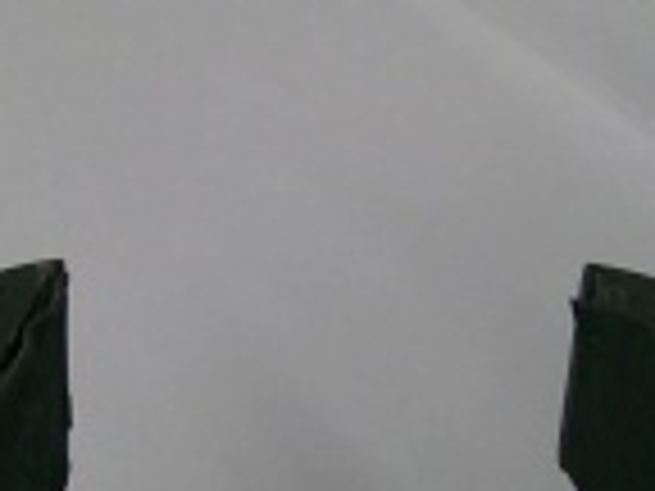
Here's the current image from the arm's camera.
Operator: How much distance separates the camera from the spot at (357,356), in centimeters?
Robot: 18.9
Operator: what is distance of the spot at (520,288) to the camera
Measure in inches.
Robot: 7.7
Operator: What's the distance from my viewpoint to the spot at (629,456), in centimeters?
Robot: 9.0
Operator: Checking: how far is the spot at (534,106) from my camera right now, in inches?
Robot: 8.9
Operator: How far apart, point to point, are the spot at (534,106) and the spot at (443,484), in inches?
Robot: 3.7
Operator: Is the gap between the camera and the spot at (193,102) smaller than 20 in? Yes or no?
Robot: Yes
